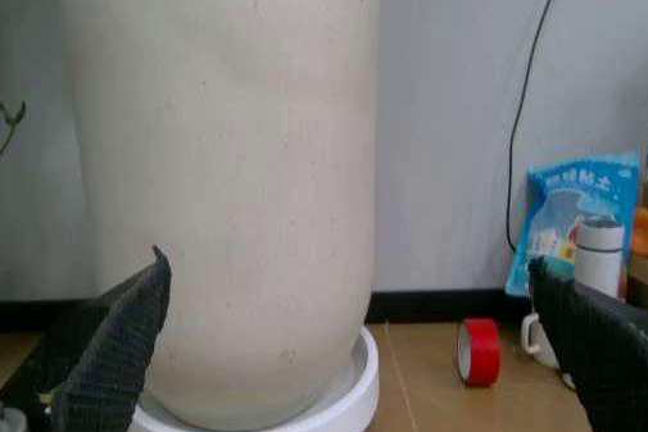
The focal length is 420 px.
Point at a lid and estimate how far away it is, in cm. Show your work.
Location: (599, 235)
Edges: (601, 218), (601, 250)
Size in pixels = 250 - 218 = 32 px
Real size ≈ 5.1 cm
Depth = focal length * real size / size in pixels = 420 * 5.1 / 32 = 66.9 cm
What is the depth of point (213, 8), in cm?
37.7
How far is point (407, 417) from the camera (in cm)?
68.8
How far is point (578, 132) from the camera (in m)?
0.910
